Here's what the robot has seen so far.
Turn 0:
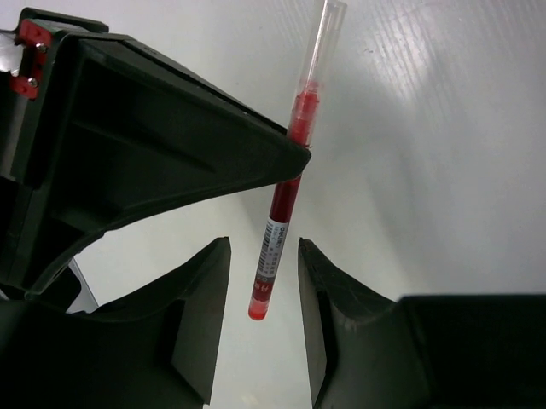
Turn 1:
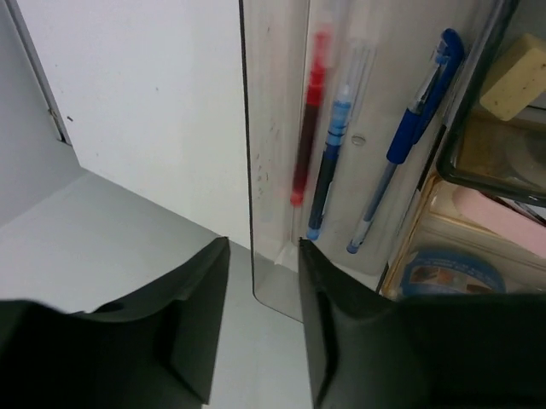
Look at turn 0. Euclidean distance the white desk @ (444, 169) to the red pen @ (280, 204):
16.2 cm.
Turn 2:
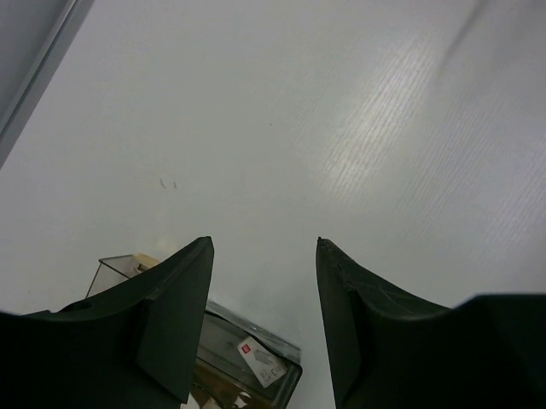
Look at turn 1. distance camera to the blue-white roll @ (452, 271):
18.6 cm.
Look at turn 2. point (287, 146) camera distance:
39.2 cm.
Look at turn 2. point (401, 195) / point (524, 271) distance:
14.7 cm.
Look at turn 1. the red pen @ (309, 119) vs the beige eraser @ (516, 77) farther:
The red pen.
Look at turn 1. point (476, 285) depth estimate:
18.0 cm.
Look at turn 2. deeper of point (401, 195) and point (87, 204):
Point (87, 204).
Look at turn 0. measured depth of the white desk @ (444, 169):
24.4 cm.
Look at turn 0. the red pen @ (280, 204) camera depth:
14.0 cm.
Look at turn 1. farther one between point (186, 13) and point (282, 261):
Point (282, 261).
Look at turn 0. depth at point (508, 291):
24.7 cm.
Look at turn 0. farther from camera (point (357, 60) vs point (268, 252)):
Point (357, 60).
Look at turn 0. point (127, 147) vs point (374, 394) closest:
Point (374, 394).
